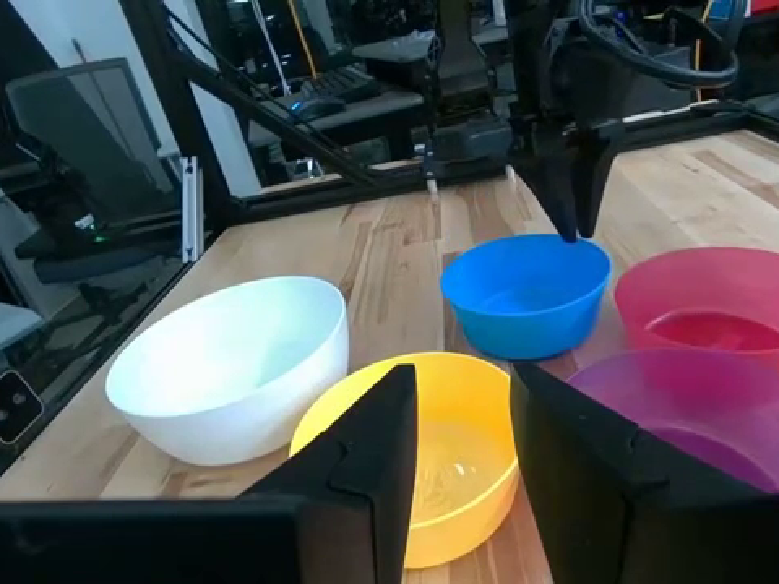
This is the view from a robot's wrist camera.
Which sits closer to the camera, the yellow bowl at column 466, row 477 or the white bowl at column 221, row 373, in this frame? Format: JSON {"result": "yellow bowl"}
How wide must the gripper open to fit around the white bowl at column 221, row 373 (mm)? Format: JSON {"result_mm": 132}
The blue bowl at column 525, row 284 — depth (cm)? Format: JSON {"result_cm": 43.5}
